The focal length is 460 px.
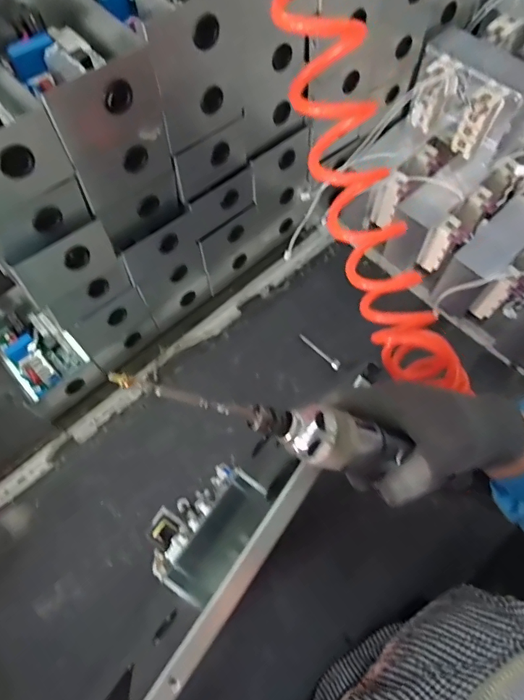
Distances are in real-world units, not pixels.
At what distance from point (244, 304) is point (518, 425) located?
0.481 m

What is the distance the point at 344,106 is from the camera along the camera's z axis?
1.033ft

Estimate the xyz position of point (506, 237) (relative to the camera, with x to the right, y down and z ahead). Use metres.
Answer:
(0.481, -0.221, 0.902)

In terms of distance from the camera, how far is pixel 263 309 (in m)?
0.757

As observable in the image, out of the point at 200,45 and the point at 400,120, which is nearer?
the point at 200,45

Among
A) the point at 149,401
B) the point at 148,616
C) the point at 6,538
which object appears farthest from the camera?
the point at 149,401

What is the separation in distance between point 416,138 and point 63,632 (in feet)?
2.936

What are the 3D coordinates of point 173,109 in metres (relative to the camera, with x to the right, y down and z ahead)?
(-0.092, -0.250, 0.478)

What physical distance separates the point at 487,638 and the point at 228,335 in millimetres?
533

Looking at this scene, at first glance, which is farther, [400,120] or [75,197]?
[400,120]

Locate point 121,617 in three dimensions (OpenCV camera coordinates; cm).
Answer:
(-17.5, 33.2, 57.1)

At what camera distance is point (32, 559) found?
600 mm

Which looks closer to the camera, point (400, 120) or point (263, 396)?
point (263, 396)

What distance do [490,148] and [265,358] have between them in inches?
19.08

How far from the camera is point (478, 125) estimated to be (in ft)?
2.197

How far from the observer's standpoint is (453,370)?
0.419m

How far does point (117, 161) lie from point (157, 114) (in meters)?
0.063

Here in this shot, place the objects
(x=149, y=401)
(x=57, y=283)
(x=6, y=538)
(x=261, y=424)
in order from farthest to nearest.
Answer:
(x=149, y=401) → (x=57, y=283) → (x=6, y=538) → (x=261, y=424)

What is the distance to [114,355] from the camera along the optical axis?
2.241ft

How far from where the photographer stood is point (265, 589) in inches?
21.89

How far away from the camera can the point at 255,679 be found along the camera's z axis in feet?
1.705

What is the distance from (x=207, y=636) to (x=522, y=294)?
60.0cm

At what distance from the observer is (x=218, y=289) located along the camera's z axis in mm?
755
